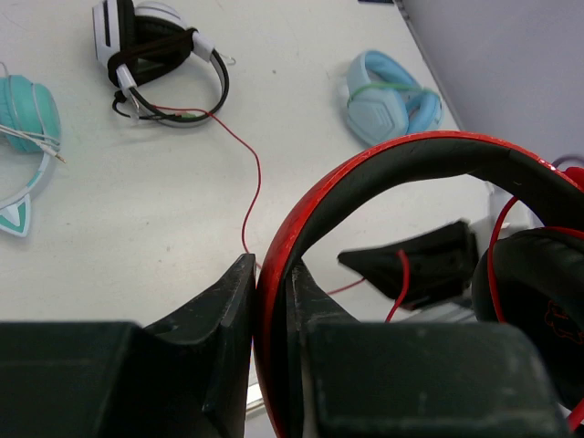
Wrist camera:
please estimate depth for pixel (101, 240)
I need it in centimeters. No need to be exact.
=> 46 cm
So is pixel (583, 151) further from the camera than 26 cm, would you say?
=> Yes
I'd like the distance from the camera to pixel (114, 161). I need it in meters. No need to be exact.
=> 0.49 m
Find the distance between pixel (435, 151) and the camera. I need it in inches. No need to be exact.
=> 5 in
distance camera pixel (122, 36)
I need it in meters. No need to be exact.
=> 0.46 m
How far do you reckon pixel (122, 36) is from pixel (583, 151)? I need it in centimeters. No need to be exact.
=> 78 cm
